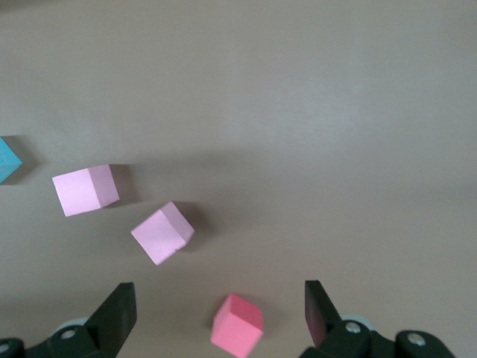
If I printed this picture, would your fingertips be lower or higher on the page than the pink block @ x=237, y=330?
higher
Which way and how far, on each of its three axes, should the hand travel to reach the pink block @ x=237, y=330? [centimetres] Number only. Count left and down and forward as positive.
(-1, 20, 26)
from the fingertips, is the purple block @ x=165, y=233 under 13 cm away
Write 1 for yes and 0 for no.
0
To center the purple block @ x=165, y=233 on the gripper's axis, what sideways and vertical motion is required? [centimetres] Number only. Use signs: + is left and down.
(10, 5)
